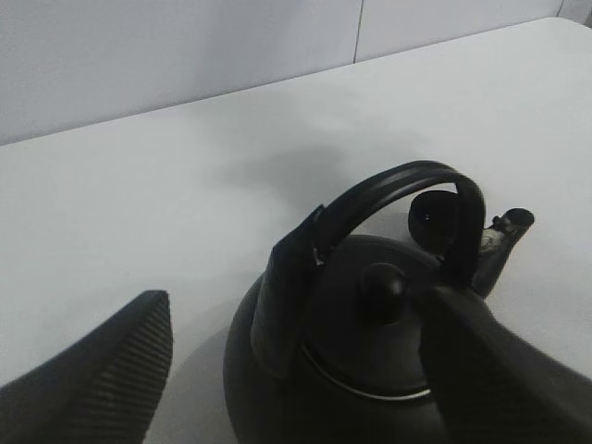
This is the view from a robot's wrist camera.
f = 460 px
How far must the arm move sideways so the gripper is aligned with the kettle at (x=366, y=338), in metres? 0.030 right
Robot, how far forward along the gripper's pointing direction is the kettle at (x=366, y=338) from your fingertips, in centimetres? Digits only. 5.1
